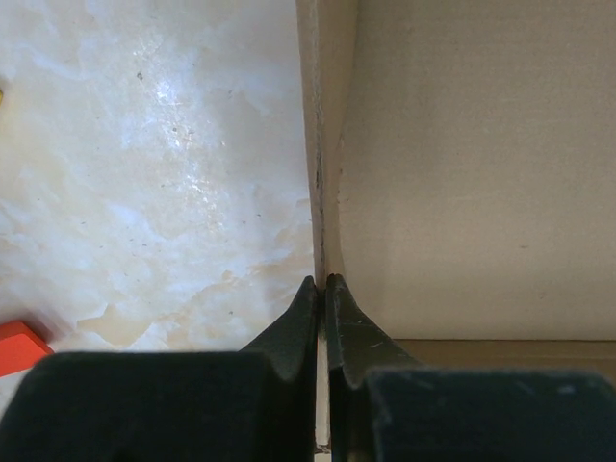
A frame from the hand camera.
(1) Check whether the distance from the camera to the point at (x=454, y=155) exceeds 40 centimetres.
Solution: No
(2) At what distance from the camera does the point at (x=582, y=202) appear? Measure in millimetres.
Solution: 174 millimetres, roughly.
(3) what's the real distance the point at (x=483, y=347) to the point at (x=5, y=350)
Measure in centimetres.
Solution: Around 25.8 centimetres, point to point.
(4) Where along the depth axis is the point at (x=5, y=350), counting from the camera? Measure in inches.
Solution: Estimated at 9.1 inches.
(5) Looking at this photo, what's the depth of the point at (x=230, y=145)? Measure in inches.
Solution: I'd estimate 6.8 inches.
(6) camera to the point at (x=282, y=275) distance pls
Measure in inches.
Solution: 8.2 inches or so.
